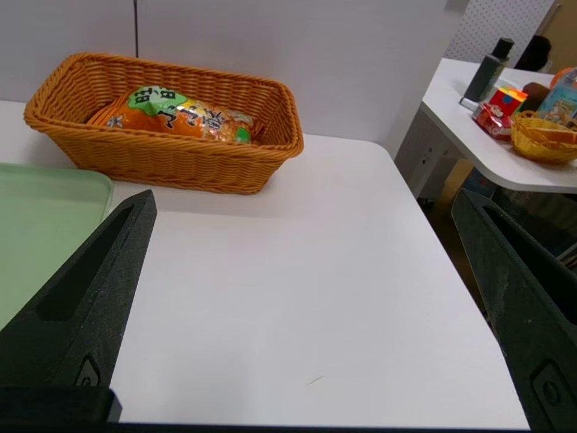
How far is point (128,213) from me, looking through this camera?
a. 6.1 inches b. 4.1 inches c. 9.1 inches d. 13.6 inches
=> b
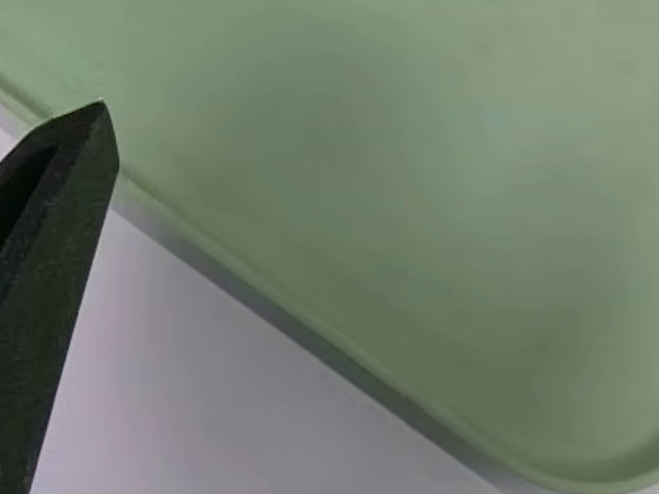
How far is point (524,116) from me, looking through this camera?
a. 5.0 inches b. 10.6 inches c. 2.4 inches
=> b
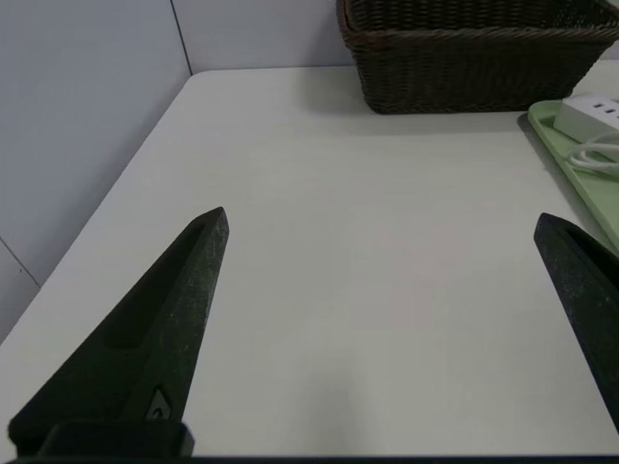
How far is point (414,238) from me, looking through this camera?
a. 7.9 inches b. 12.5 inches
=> b
